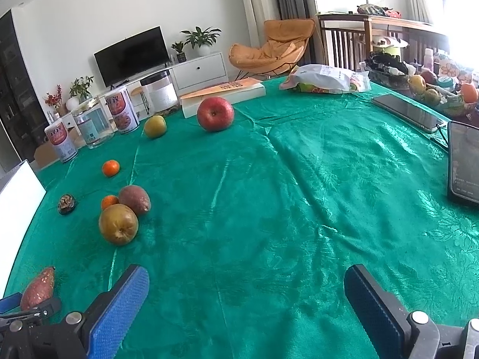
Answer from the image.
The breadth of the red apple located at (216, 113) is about 6.8 centimeters.
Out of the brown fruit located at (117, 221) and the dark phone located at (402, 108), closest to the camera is the brown fruit.
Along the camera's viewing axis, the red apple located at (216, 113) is 40.9 centimeters out.
